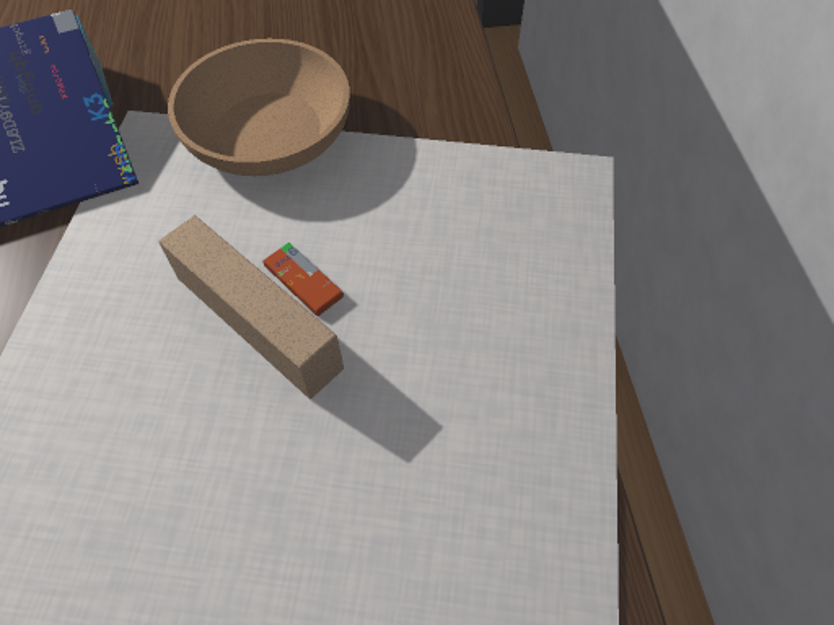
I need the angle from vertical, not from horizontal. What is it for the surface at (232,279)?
about 90°
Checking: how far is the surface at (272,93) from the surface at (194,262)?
about 7.1 inches
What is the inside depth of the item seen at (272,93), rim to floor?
about 1.1 inches
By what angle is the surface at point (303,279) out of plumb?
about 90°
